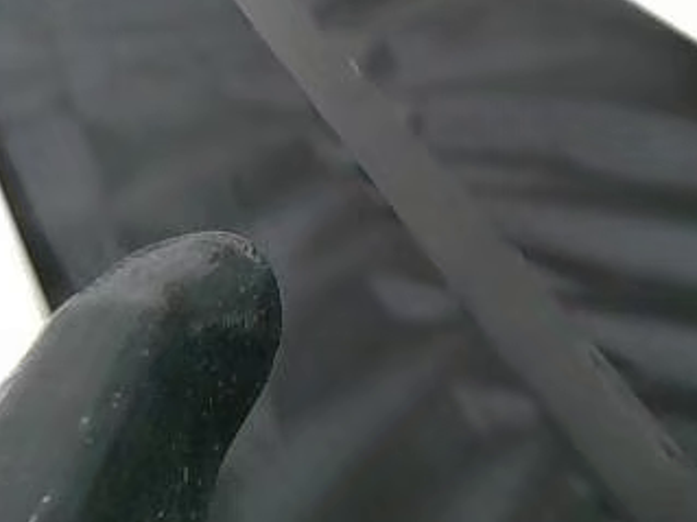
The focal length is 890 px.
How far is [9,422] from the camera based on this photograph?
65 millimetres

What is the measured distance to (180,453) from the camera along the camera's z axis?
7.7 centimetres

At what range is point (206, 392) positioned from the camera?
3.21 inches

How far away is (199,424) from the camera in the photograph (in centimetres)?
8.1

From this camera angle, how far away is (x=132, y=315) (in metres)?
0.07

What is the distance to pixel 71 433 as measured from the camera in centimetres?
6.4

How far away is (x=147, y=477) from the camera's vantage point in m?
0.07

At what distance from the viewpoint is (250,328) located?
94 mm
